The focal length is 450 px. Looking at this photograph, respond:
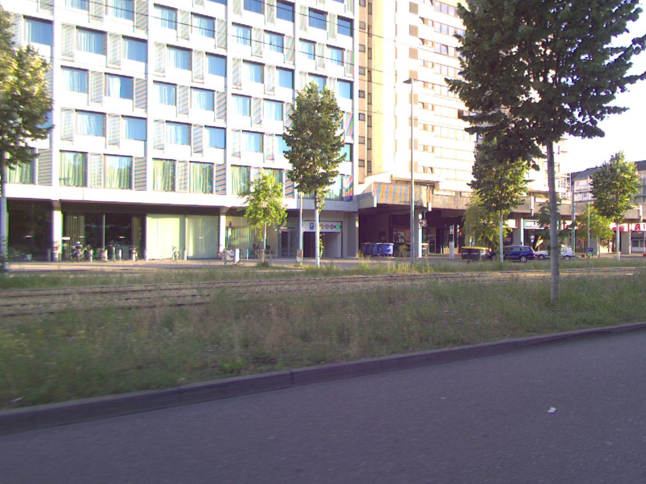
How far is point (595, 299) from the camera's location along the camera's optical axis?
26.0 ft

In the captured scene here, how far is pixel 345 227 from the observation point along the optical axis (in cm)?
4392

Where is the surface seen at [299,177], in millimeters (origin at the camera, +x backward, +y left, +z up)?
(-17241, 858, 2327)

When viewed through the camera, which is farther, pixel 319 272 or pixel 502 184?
pixel 502 184

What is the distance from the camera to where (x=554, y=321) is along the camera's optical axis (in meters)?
6.54

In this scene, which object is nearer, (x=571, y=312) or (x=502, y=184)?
(x=571, y=312)

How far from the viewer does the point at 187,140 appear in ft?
120

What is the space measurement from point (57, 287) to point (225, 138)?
27.2 m

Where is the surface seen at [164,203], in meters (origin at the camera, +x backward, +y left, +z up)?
(-37.76, 12.51, 2.96)

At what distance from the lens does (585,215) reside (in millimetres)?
46318

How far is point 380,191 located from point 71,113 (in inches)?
936

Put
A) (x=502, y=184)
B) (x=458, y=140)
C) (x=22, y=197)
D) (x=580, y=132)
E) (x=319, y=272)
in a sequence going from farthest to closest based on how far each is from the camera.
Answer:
1. (x=458, y=140)
2. (x=22, y=197)
3. (x=502, y=184)
4. (x=319, y=272)
5. (x=580, y=132)

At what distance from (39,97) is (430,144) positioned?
171 ft

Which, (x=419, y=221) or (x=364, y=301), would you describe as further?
(x=419, y=221)

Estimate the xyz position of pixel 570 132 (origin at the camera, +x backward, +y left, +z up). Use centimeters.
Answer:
(-782, -450, 191)

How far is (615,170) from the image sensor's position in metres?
25.5

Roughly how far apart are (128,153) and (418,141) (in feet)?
121

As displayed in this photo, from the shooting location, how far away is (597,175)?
87.1ft

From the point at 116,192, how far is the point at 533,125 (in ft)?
105

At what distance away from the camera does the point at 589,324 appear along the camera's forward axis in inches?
254

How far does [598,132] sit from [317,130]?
1130 cm

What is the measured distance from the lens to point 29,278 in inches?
513

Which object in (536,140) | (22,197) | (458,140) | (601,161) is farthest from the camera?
(458,140)
